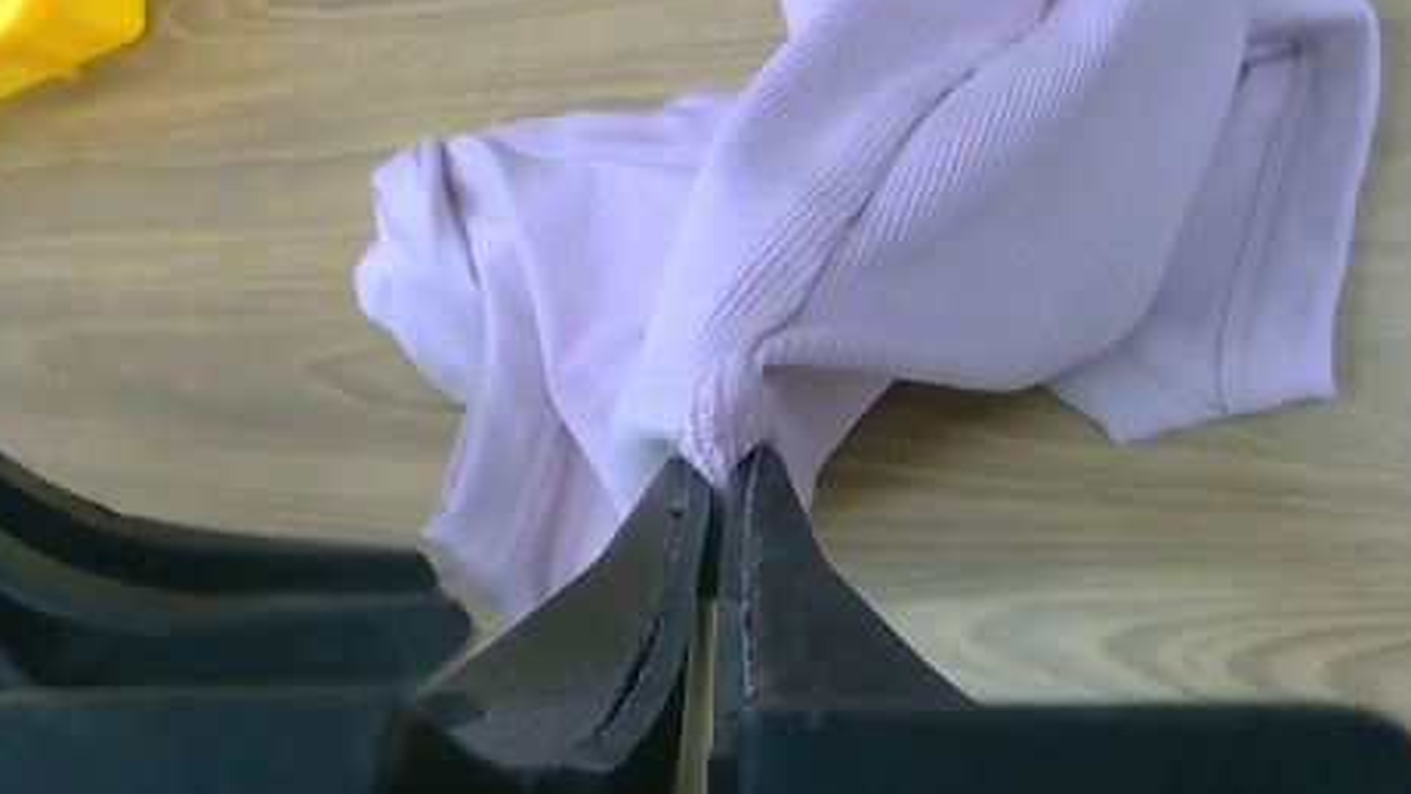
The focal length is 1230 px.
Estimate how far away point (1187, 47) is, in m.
0.236
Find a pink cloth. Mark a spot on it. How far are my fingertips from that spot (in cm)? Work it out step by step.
Where the fingertips would meet: at (725, 482), depth ≈ 14.9 cm
Pink cloth: at (600, 267), depth ≈ 33.5 cm
Forward = object depth − fingertip depth = 33.5 − 14.9 = 18.6 cm
Right of the fingertips ≈ -4.1 cm
Down from the fingertips ≈ -3.5 cm
Straight-line distance = √(forward² + right² + down²) = √(18.6² + (-4.1)² + (-3.5)²) = 19.4 cm
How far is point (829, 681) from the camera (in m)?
0.079
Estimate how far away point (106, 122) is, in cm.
51.8
